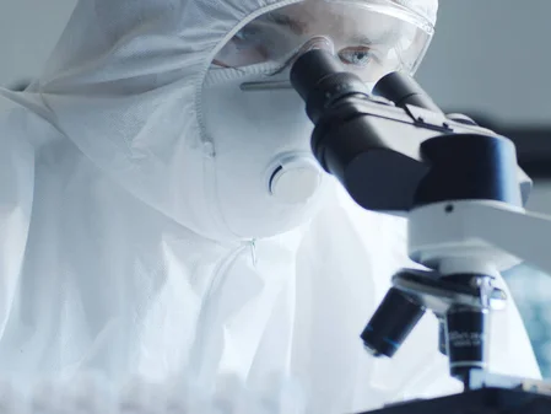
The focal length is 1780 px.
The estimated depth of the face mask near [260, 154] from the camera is 1215 mm.
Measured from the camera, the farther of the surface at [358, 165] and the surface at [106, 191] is the surface at [106, 191].
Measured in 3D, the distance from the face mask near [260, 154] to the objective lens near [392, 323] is 236 mm.
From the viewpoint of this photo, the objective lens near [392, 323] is 1021 mm away.
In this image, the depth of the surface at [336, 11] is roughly 1205 mm.
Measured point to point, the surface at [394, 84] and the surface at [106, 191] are 254 mm apart.
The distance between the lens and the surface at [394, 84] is 1136 mm.
